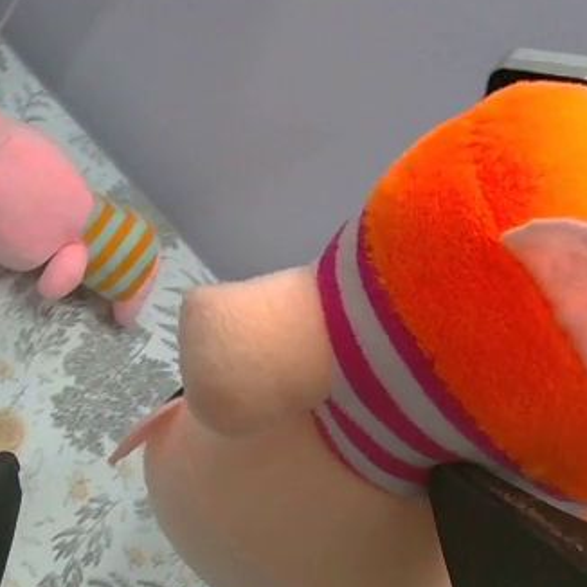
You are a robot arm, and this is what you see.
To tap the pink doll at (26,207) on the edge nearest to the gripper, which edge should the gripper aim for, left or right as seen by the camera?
Right.
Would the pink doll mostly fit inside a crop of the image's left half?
Yes.
